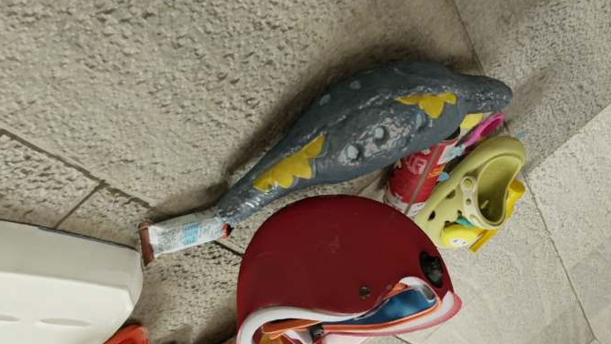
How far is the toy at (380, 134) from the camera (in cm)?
81.4
